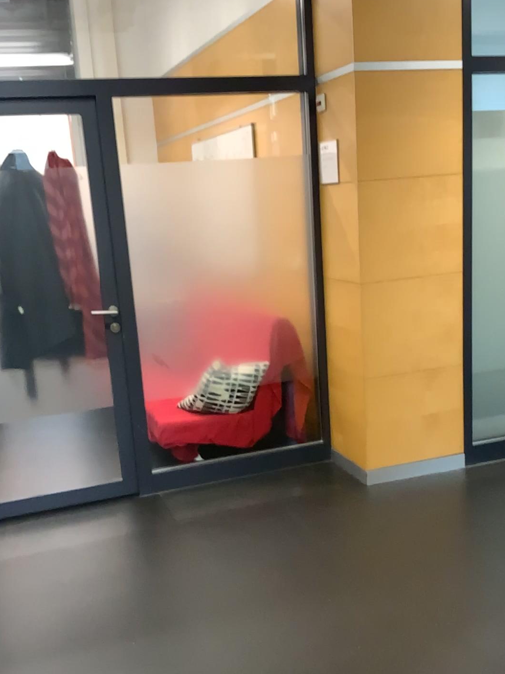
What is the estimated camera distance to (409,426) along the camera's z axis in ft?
13.5

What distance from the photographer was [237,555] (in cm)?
335

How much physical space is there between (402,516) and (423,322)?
1.04m

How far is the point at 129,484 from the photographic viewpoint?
412 centimetres

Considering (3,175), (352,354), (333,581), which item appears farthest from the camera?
(352,354)

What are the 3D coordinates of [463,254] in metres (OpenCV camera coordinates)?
(1.13, -0.44, 4.15)

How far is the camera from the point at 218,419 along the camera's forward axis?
14.1 feet

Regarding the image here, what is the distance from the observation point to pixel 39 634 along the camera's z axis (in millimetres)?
2809

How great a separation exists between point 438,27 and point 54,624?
10.6 feet

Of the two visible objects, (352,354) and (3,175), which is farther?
(352,354)

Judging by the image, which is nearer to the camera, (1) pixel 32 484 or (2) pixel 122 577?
(2) pixel 122 577

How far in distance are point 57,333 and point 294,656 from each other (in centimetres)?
211

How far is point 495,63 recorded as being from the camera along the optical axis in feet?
13.1

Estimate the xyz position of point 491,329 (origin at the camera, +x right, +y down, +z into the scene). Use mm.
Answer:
(1351, -41, 4337)

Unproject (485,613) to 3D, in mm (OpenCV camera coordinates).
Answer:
(846, 1005, 2762)

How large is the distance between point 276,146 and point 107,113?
3.62 feet

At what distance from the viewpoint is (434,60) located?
3.81 m

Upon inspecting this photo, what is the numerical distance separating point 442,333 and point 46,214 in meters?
2.13

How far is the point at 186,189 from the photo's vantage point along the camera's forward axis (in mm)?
4043

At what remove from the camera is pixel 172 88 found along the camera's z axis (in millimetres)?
3885

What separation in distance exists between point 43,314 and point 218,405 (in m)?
1.07

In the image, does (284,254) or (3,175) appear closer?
(3,175)

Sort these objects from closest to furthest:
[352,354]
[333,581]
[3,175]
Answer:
[333,581], [3,175], [352,354]
